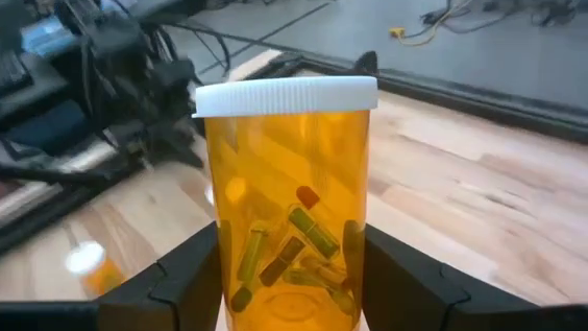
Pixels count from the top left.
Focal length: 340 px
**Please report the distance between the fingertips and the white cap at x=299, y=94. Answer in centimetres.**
5.2 centimetres, roughly.

